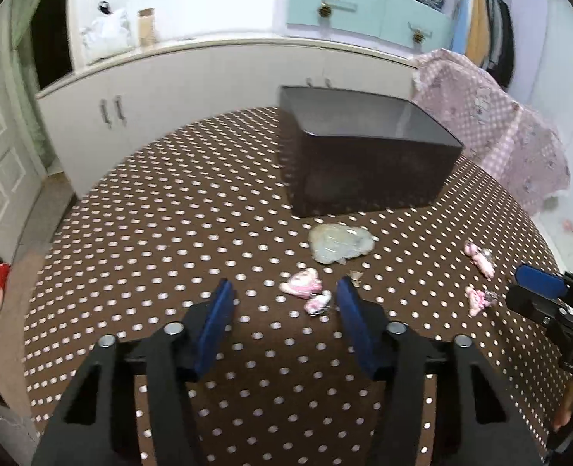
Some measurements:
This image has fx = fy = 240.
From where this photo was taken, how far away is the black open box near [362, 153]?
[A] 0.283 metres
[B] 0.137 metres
[B] 0.137 metres
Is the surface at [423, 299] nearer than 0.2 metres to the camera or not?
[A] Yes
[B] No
[A] Yes
